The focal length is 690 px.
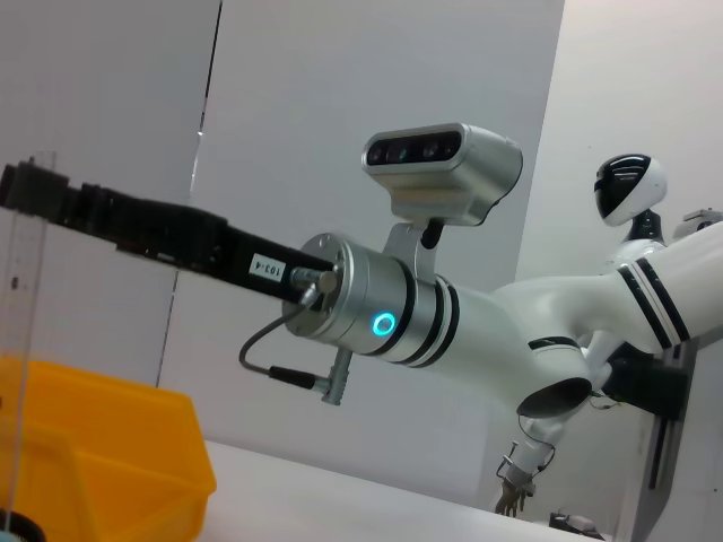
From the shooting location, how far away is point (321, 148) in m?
0.810

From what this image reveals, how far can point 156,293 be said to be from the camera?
0.819 meters

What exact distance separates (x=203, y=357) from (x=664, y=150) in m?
1.905

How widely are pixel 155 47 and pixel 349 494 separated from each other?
1.665 ft

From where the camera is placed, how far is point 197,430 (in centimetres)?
52.0

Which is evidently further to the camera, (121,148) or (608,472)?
(608,472)

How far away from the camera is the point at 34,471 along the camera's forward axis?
1.313 ft

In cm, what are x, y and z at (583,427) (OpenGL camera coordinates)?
(79.1, -53.0, -239.7)

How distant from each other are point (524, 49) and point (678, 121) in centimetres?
171.4

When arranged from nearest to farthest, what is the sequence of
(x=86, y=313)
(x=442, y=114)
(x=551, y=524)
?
(x=86, y=313) → (x=442, y=114) → (x=551, y=524)

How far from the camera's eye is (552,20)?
0.763 metres

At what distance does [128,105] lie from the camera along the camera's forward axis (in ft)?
2.273

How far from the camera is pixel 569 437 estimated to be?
2.405 meters

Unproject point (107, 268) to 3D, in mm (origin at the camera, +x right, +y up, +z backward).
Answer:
(-254, 6, -715)

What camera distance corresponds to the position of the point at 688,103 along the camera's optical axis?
87.83 inches

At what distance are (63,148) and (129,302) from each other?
0.684 ft

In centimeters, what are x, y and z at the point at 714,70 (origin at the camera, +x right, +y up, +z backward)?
(115.1, 65.2, -222.0)

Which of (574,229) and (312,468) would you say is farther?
(574,229)

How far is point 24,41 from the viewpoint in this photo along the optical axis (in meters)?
0.545

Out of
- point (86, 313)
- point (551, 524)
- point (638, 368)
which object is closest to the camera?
point (86, 313)

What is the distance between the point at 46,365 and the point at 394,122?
45.3 cm

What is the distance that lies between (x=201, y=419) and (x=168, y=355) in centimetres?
8.8

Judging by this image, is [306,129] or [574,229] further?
[574,229]
